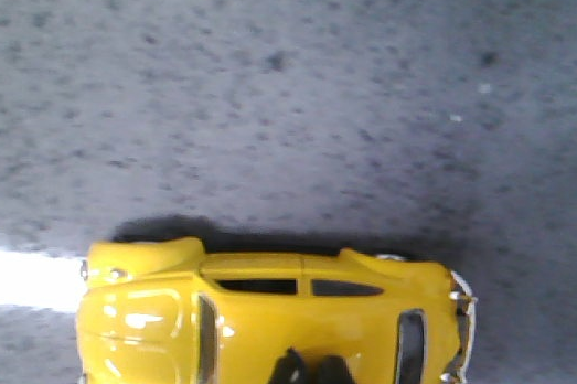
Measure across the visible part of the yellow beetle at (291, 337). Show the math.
Physical span ≈ 9.9 cm
Edges: (76, 322), (470, 350)
Span in the image = √((470 − 76)² + (350 − 322)²) = 395 px
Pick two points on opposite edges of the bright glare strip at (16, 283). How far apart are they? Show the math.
Physical span ≈ 1.5 cm
Edges: (14, 304), (19, 253)
Span in the image = √((19 − 14)² + (304 − 253)²) = 51 px
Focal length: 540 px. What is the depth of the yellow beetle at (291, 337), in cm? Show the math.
Depth = focal length × physical span ÷ span in the image = 540 × 9.9 ÷ 395 = 13.5 cm
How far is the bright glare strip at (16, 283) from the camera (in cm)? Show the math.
Depth = focal length × physical span ÷ span in the image = 540 × 1.5 ÷ 51 = 15.9 cm
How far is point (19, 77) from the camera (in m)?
0.145
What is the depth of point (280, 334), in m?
0.122
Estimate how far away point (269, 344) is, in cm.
12.2
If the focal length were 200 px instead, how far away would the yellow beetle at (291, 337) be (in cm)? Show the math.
Depth = focal length × physical span ÷ span in the image = 200 × 9.9 ÷ 395 = 5.0 cm
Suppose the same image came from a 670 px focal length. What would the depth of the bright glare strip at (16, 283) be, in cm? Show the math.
Depth = focal length × physical span ÷ span in the image = 670 × 1.5 ÷ 51 = 19.7 cm
